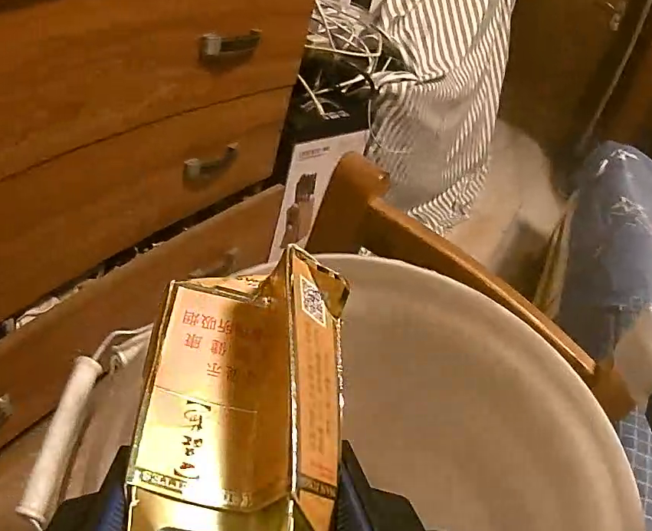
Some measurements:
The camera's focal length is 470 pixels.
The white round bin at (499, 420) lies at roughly 24.0 cm from the camera.
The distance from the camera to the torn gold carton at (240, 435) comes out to 9.8 cm.
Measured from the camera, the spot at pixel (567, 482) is 20.5 cm away.
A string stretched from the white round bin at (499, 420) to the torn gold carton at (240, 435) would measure 19.0 cm.
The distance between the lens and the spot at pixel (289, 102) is 71.9 cm.
